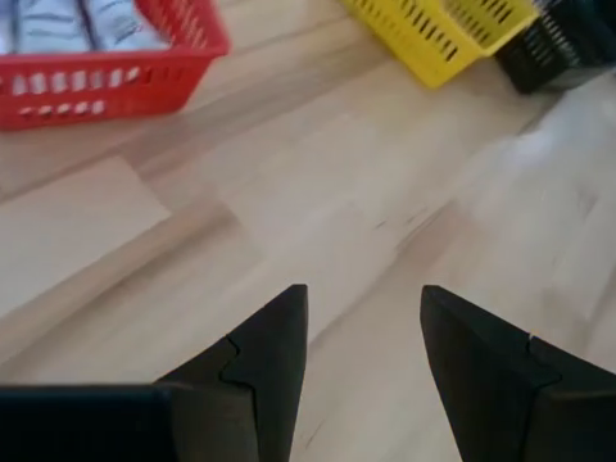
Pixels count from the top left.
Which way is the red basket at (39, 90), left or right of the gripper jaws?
left

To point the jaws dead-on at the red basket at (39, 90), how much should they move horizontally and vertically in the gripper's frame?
left: 12.8 centimetres; up: 5.3 centimetres

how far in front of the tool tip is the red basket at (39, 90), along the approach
8.0 centimetres

